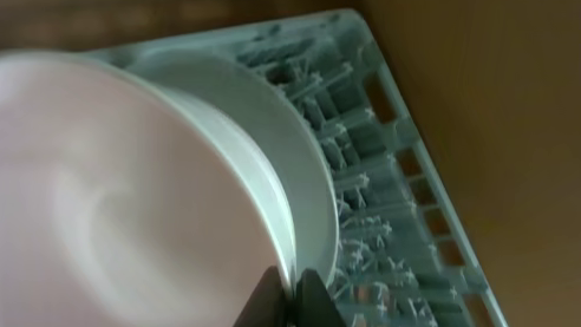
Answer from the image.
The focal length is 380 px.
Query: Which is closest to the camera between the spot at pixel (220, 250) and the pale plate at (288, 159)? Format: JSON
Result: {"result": "spot at pixel (220, 250)"}
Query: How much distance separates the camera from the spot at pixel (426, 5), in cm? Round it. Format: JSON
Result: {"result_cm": 59}
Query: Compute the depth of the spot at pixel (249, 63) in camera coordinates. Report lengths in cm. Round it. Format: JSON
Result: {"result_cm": 39}
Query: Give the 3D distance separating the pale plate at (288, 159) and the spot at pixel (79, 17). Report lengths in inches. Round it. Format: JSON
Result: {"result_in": 10}
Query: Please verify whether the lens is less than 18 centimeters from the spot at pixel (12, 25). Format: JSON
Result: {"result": false}
